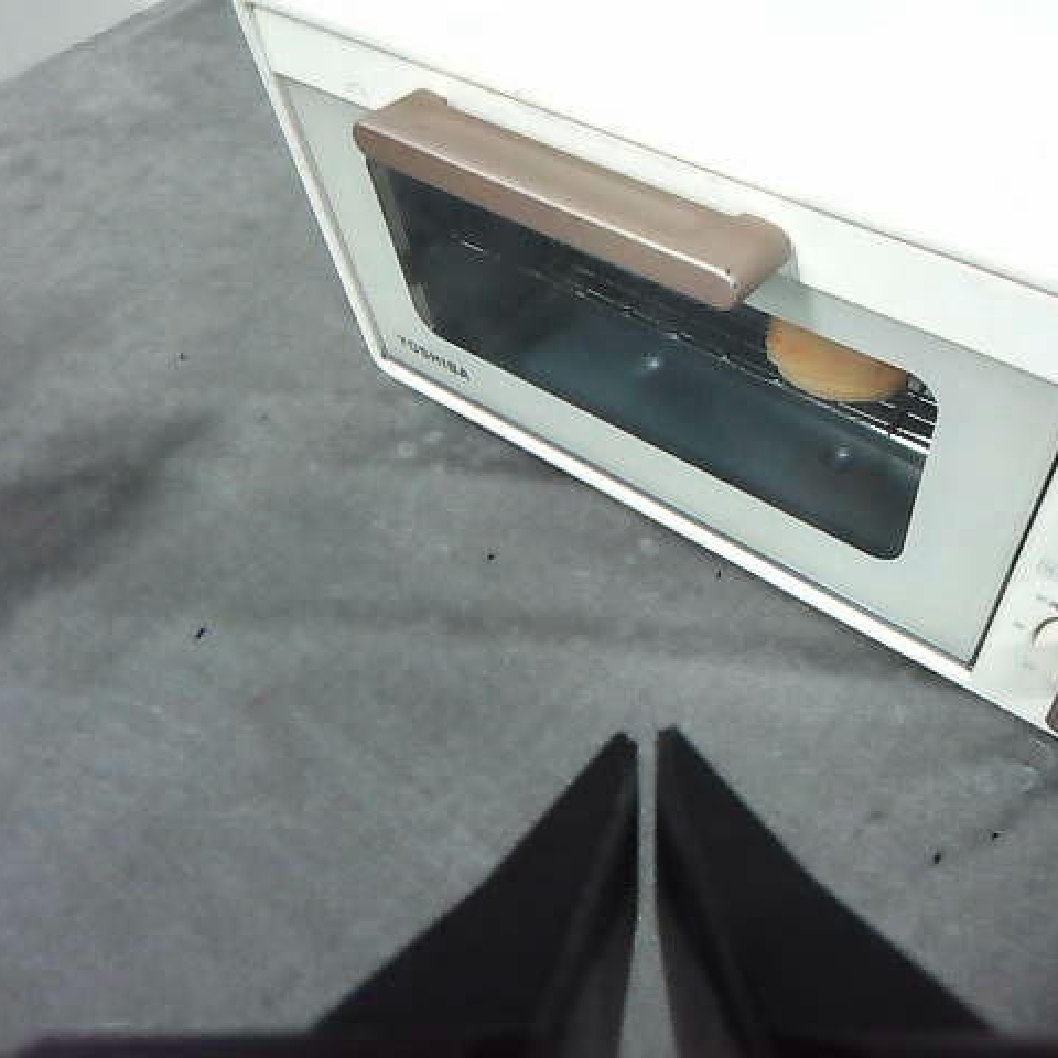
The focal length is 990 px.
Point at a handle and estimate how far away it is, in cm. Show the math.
Position in the image: (708, 254)
Edge pixels: (553, 238), (583, 162)
Size in pixels = √((583 − 553)² + (238 − 162)²) = 82 px
Physical size ≈ 2.2 cm
Distance from the camera = focal length × physical size / size in pixels = 990 × 2.2 / 82 = 26.6 cm
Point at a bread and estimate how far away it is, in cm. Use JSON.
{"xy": [816, 364], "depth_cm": 32.8}
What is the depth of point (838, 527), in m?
0.34
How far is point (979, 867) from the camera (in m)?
0.34
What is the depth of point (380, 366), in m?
0.50
